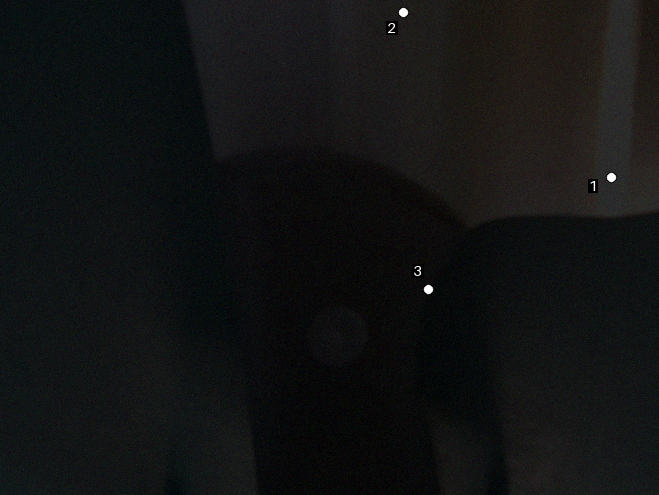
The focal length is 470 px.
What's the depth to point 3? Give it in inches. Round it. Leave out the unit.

3

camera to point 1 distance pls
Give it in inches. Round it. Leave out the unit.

3

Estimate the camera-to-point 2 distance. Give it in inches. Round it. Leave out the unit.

2

